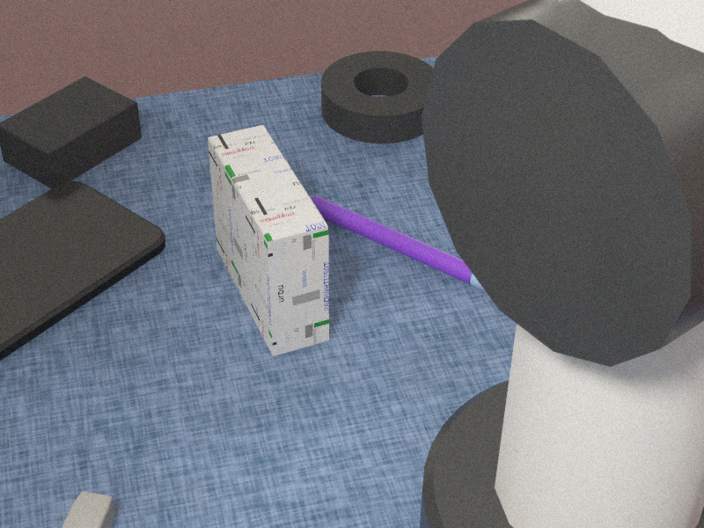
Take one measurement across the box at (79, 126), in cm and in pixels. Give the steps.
True size ≈ 7.5 cm
Endpoints: (10, 165), (131, 99)
Size in the image = √((131 - 10)² + (165 - 99)²) = 138 px
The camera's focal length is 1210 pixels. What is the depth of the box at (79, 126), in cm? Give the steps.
Depth = focal length · true size / size in the image = 1210 · 7.5 / 138 = 65.8 cm
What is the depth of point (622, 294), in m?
0.315
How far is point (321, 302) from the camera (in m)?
0.548
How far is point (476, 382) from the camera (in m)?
0.547
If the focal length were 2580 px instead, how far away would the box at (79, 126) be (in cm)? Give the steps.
Depth = focal length · true size / size in the image = 2580 · 7.5 / 138 = 140.2 cm
